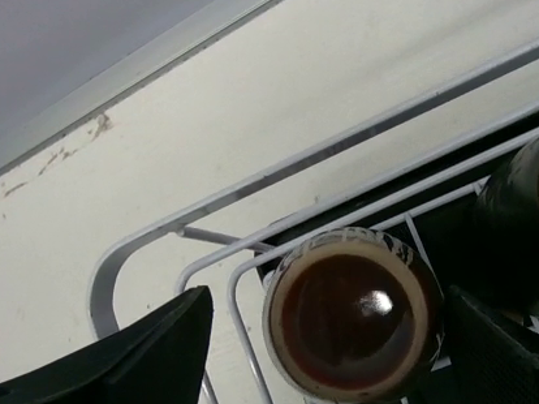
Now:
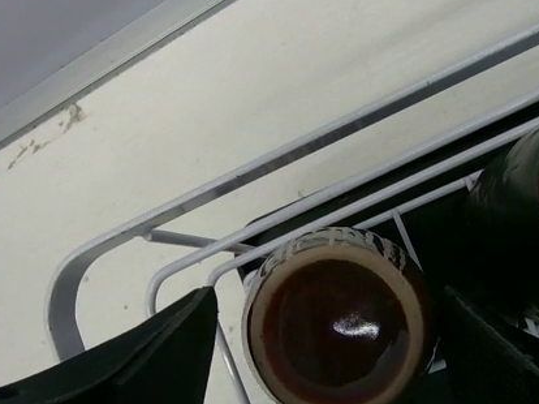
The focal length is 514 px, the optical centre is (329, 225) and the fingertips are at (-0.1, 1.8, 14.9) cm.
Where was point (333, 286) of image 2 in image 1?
[345, 278]
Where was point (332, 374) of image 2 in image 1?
[344, 358]
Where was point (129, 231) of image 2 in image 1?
[162, 228]
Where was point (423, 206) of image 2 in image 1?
[434, 210]
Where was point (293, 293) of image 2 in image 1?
[310, 285]
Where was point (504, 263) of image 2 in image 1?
[509, 262]
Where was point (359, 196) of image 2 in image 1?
[374, 199]
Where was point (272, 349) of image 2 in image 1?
[290, 336]
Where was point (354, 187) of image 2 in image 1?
[368, 190]
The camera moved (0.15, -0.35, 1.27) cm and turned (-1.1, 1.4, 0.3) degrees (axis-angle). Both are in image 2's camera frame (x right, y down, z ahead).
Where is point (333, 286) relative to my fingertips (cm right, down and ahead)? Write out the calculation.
Same point in image 1: (345, 278)
Lens distortion: small
With the camera's turn undone = (345, 278) rotated by (1.1, -1.4, -0.3) degrees = (333, 268)
Parallax in y = 268 - 286 = -18 px
Pixels from centre = 268 - 225 = 43 px
Depth = (focal length * move down - pixels from centre * move ahead) / parallax = (514 * (-0.35) - 43 * 1.27) / (-18) = (-179.9 - 54.61) / (-18) = -234.51 / (-18) = 13.0 cm
Right of the camera = (x - centre x) * depth / focal length = (333 - 329) * 13.0 / 514 = 0.1 cm
Down from the camera = (y - centre y) * depth / focal length = (286 - 225) * 13.0 / 514 = 1.5 cm
From the fingertips = (right, down, depth) - fingertips = (0.1, 1.5, 13.0) - (-0.1, 1.8, 14.9) = (0.2, -0.3, -1.9) cm
Would closing now pinch that exact spot? maybe
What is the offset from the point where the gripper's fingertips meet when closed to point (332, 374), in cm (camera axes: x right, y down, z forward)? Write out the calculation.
Same point in image 1: (344, 358)
Lens distortion: small
With the camera's turn undone = (344, 358) rotated by (1.1, -1.4, -0.3) degrees = (332, 347)
Parallax in y = 347 - 374 = -27 px
Pixels from centre = 347 - 225 = 122 px
Depth = (focal length * move down - pixels from centre * move ahead) / parallax = (514 * (-0.35) - 122 * 1.27) / (-27) = (-179.9 - 154.94) / (-27) = -334.84 / (-27) = 12.4 cm
Right of the camera = (x - centre x) * depth / focal length = (332 - 329) * 12.4 / 514 = 0.1 cm
Down from the camera = (y - centre y) * depth / focal length = (374 - 225) * 12.4 / 514 = 3.6 cm
From the fingertips = (right, down, depth) - fingertips = (0.1, 3.6, 12.4) - (-0.1, 1.8, 14.9) = (0.2, 1.8, -2.5) cm
Would closing now pinch that exact spot? maybe
